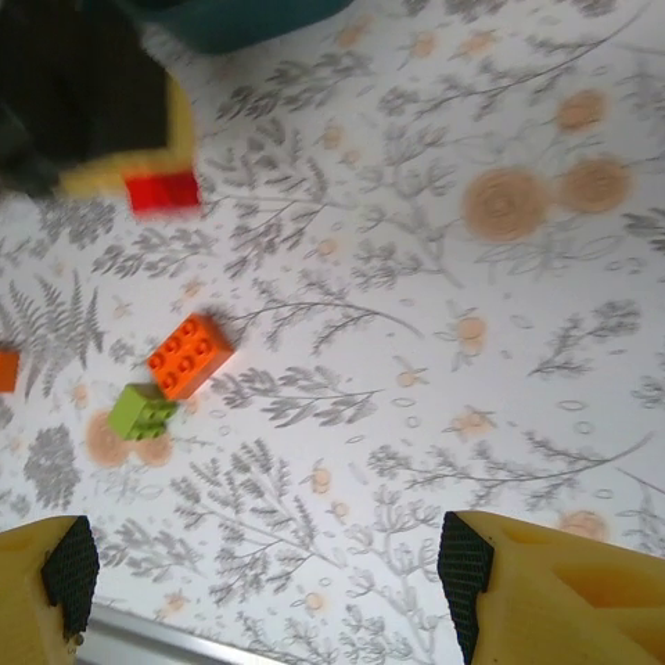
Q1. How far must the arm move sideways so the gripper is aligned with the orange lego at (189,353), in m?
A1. Left: 0.044 metres

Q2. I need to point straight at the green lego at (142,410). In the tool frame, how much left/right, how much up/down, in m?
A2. Left: 0.073 metres; down: 0.113 metres

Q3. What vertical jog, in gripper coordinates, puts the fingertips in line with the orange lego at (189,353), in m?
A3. Down: 0.082 metres

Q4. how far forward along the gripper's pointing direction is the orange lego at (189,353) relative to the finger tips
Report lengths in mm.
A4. Around 228 millimetres

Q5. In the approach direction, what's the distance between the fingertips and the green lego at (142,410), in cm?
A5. Around 21.3 centimetres

